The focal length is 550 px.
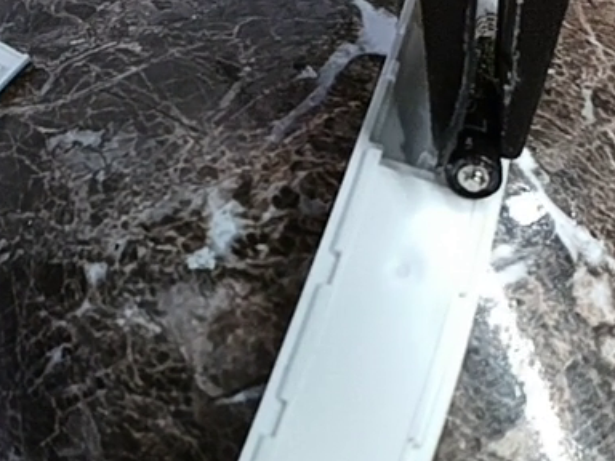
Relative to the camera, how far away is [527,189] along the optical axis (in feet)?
0.399

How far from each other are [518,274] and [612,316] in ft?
0.081

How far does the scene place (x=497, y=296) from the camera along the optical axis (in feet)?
0.368

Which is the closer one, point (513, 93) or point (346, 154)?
point (513, 93)

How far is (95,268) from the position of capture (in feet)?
0.384

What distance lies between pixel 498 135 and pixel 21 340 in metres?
0.107

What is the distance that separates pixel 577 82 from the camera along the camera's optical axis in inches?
5.28

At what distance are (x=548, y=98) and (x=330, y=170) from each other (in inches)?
2.43

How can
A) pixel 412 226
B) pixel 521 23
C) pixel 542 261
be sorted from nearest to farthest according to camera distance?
pixel 521 23 < pixel 412 226 < pixel 542 261

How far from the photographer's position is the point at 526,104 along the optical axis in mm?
82

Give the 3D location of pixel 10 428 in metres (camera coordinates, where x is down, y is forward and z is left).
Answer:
(0.043, 0.103, 0.065)

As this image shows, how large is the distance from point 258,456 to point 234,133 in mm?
78

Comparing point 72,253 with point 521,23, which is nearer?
point 521,23

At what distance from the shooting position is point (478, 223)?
0.310 feet

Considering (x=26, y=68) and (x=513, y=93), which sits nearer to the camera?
(x=513, y=93)

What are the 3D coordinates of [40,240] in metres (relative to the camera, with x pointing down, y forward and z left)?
(0.001, 0.120, 0.063)

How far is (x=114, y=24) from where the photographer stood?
0.146m

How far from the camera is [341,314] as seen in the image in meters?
0.087

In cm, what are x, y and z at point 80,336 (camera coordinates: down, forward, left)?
(2.3, 11.1, 4.9)

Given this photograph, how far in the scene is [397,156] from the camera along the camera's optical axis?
0.100 metres

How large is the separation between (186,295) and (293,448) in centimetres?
4.7

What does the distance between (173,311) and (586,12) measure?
0.145 m

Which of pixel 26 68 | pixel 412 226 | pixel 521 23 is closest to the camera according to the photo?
pixel 521 23
